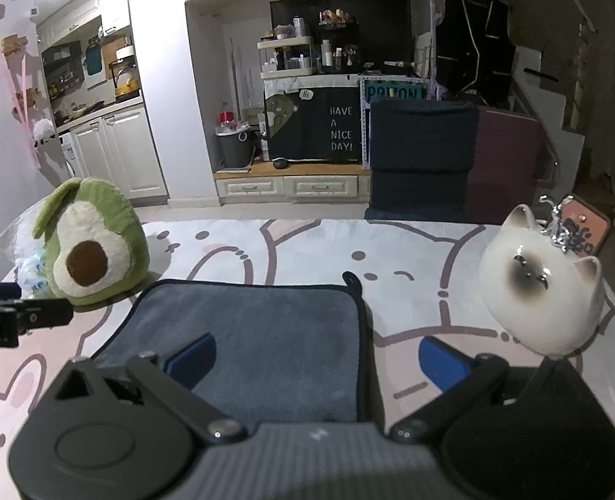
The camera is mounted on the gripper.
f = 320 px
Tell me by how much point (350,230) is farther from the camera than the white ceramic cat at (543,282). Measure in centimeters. approximately 23.6 centimetres
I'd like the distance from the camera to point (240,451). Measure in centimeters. approximately 4.8 centimetres
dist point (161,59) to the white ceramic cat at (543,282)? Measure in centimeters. approximately 220.0 centimetres
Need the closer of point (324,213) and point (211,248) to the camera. point (211,248)
